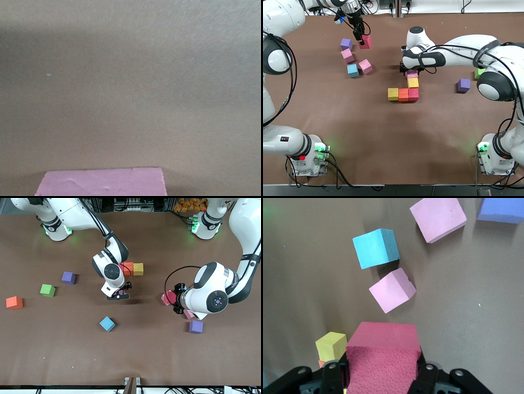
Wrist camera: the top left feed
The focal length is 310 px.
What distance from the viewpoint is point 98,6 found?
0.483ft

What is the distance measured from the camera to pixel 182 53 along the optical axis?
0.153 m

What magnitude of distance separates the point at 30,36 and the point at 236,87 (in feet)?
0.344

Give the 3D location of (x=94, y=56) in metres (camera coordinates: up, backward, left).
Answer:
(0.020, -0.153, 0.018)

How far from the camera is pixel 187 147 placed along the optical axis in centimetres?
16.6

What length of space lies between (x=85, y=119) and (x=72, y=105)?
1.0 cm

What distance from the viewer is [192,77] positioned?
15.6 centimetres

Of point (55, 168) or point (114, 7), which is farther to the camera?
point (55, 168)

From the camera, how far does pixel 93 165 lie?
0.548ft

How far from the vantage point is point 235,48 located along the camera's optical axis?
0.504 ft

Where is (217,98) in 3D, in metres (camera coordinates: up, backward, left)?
(0.000, -0.160, -0.044)

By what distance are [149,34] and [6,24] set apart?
0.069 metres

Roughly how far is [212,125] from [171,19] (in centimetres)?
5.8

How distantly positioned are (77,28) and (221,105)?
3.19 inches

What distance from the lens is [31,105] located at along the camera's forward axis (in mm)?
159

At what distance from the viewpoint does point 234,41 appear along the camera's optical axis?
15.3 centimetres

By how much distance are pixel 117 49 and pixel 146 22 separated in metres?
0.018

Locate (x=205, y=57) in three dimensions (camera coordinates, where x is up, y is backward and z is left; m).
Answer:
(0.019, -0.154, -0.036)

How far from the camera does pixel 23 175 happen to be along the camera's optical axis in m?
0.168
